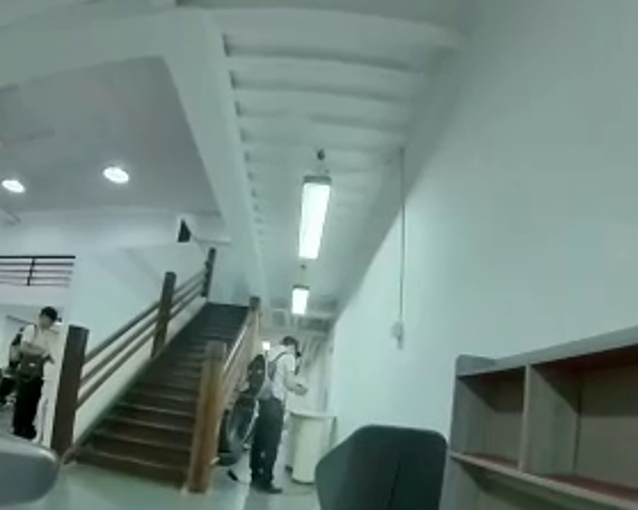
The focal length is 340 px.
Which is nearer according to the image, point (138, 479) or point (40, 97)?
point (138, 479)

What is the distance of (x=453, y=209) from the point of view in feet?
4.711

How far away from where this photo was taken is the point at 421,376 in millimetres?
1468

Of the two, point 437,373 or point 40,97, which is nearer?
point 437,373

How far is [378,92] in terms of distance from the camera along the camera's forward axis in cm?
203.6

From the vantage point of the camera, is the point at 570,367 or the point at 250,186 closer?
the point at 570,367

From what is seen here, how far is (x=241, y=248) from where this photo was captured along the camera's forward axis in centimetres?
365.8

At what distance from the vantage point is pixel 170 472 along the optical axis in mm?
2292

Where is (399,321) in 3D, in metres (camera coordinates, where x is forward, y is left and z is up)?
(1.907, -0.451, -0.353)

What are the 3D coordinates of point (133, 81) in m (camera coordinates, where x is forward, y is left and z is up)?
(3.424, 1.857, 1.960)

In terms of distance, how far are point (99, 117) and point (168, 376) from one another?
331.4cm

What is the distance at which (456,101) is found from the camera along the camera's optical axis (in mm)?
1519

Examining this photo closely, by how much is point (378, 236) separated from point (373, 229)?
0.172 meters

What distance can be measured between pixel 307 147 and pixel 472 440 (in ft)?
7.050

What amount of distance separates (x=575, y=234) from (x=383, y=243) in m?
1.936

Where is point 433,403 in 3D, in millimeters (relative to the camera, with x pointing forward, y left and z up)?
(1271, -474, -566)

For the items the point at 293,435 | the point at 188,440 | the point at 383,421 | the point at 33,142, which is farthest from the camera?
the point at 33,142

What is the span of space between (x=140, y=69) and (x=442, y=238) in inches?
135.78

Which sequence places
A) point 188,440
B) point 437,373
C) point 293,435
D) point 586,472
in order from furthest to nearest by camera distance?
point 293,435
point 188,440
point 437,373
point 586,472

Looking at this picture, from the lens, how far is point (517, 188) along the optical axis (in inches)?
38.36

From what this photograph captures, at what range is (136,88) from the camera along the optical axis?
11.504ft

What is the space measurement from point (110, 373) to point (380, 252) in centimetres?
300.5

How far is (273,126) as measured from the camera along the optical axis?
2336 mm
